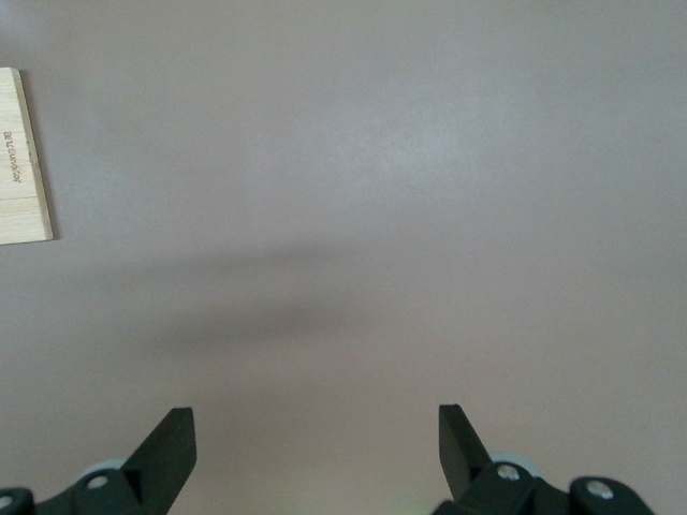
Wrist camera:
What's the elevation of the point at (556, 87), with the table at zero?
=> 0 mm
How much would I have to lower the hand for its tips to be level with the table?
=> 458 mm
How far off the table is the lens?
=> 610 mm
